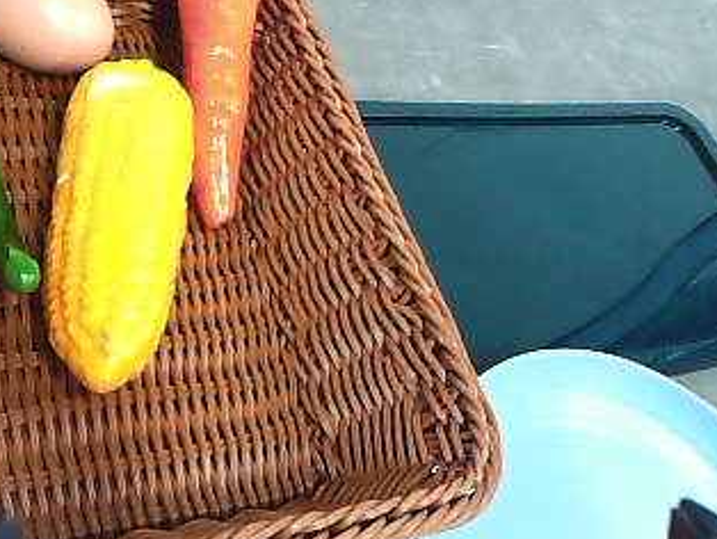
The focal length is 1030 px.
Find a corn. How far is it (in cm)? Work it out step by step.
Pixel: (126, 158)
Edge pixels: (50, 215), (184, 234)
Size in pixels = sqrt((184 - 50)**2 + (234 - 215)**2) = 135 px
Real size ~ 4.5 cm
Depth = focal length * real size / size in pixels = 1030 * 4.5 / 135 = 34.3 cm
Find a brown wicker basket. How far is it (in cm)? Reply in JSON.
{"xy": [309, 421], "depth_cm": 38.6}
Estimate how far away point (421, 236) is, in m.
0.475
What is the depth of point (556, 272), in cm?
50.1
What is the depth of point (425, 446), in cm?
35.6
